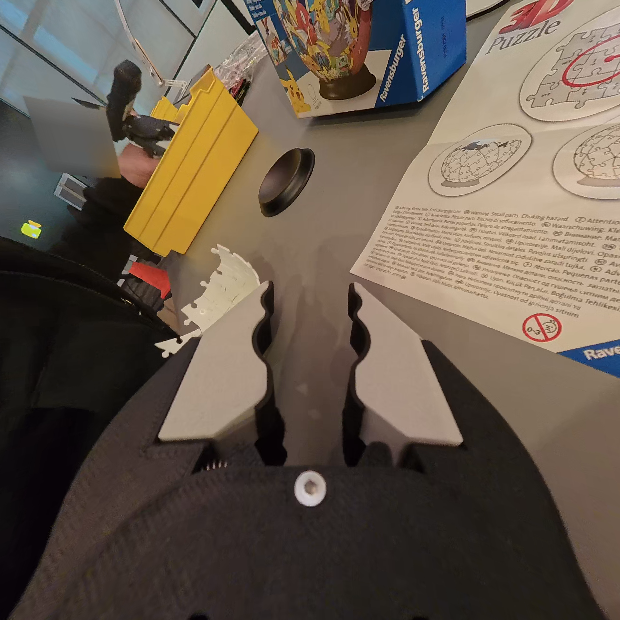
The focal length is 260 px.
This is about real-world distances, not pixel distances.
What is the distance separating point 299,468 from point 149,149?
57.3 cm

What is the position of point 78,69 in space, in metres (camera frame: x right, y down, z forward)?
(-3.008, -3.126, 3.382)

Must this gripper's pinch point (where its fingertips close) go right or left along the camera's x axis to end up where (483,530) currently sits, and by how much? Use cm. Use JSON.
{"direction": "right", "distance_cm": 2.9}

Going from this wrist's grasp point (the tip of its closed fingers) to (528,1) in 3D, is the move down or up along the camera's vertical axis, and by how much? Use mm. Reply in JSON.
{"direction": "up", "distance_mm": 186}

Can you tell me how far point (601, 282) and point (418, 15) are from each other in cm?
18.2

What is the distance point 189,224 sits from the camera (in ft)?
1.57

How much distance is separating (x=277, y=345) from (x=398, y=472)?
0.17 m

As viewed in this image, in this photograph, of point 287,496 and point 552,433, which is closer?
point 287,496

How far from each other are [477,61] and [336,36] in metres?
0.10

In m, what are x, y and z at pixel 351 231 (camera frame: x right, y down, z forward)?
(0.032, -0.062, 0.205)

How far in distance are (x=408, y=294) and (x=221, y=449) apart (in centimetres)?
12.6

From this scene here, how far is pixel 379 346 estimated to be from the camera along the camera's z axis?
90mm

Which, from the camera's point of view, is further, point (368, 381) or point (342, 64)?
point (342, 64)

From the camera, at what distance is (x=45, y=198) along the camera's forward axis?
2662 mm

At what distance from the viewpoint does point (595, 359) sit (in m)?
0.09

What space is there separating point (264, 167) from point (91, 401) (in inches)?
13.88

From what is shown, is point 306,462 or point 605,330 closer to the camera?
point 605,330

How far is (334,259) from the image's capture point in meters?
0.21

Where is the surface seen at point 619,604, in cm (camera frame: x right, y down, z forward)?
(8.7, 8.2, 7.3)

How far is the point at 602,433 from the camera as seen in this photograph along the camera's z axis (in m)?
0.09

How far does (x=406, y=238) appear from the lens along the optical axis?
0.550ft

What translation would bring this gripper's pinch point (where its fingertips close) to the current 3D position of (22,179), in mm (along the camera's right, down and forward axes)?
(-2805, -1257, 2381)

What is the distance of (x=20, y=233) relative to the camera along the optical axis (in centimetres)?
269.0

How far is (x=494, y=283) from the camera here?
0.404 feet

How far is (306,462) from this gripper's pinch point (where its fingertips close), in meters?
0.11

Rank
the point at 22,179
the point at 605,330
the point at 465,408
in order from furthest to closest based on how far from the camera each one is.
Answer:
the point at 22,179 → the point at 605,330 → the point at 465,408

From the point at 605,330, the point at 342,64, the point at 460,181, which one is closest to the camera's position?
the point at 605,330
